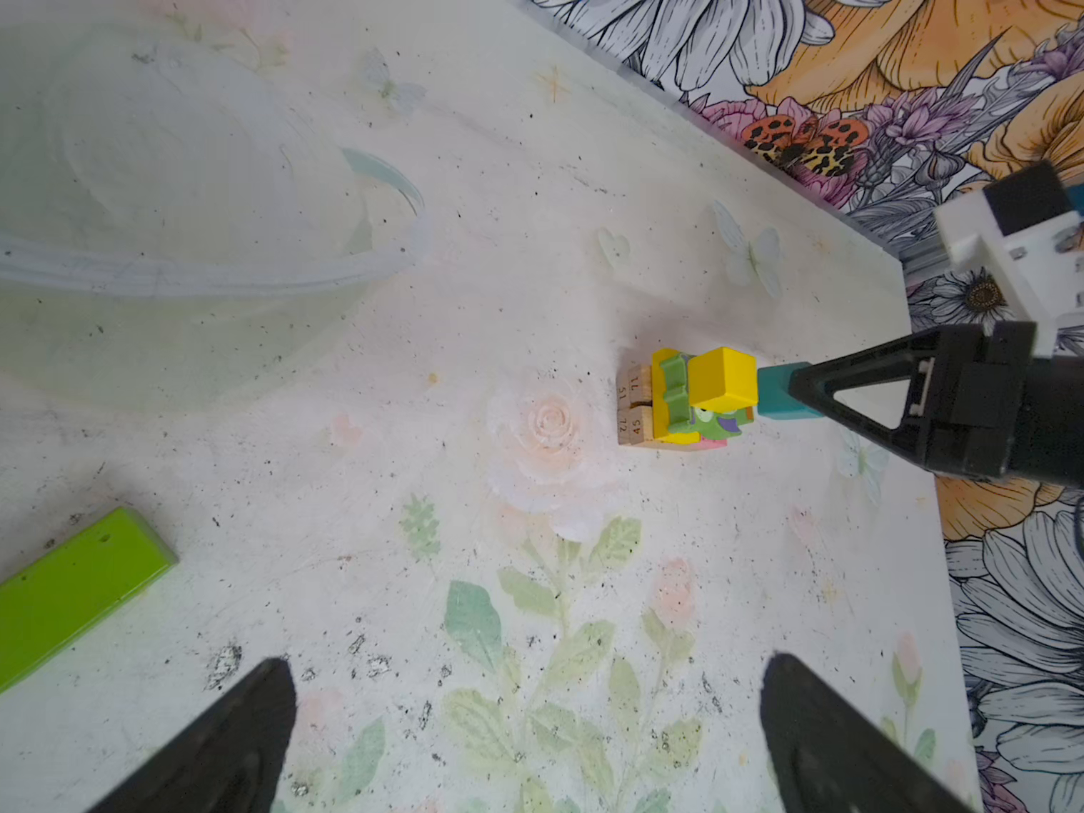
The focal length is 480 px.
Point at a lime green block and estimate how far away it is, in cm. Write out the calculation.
Position in the image: (53, 601)
Endpoints: (31, 564), (79, 636)
Size in pixels = √((79 − 31)² + (636 − 564)²) = 87 px
Physical size ≈ 3.0 cm
Distance = focal length × physical size / size in pixels = 480 × 3.0 / 87 = 16.6 cm
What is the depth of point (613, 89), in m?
0.437
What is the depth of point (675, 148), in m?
0.466
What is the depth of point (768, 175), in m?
0.543
